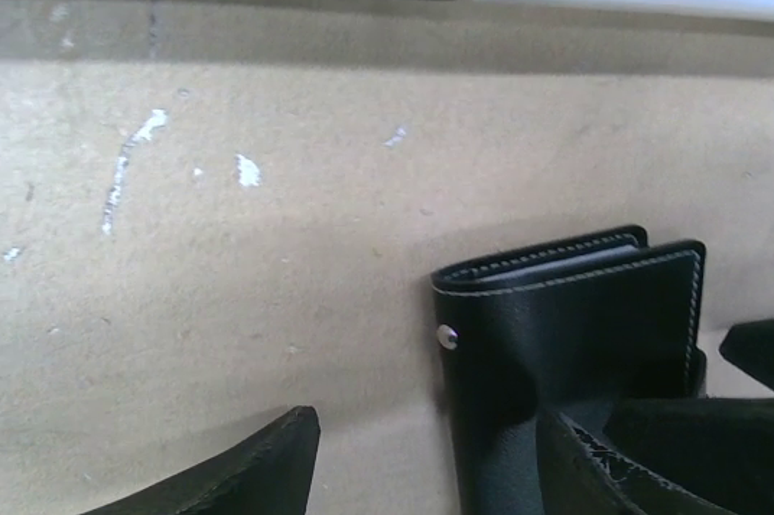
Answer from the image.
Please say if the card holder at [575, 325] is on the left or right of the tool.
right

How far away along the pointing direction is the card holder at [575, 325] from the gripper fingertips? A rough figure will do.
2cm

